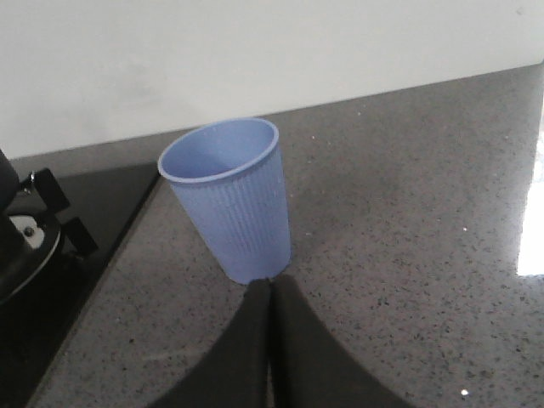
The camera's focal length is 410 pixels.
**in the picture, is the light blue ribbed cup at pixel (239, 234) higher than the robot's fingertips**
Yes.

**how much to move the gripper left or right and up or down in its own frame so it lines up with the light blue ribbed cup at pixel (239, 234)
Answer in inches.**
0.9 inches left; 2.0 inches down.

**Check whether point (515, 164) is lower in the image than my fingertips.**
No.

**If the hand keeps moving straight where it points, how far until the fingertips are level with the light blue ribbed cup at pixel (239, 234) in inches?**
Roughly 5.9 inches.

